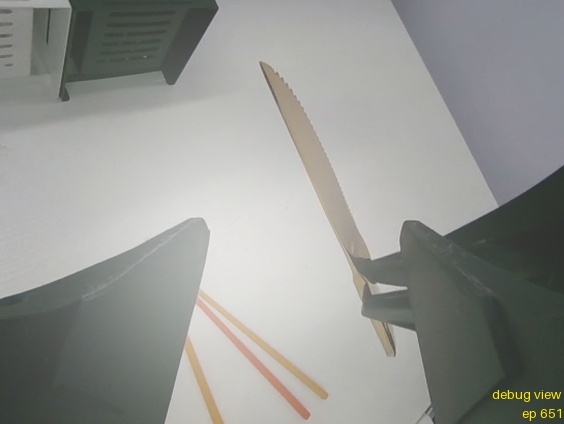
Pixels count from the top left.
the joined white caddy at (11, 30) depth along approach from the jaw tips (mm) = 166
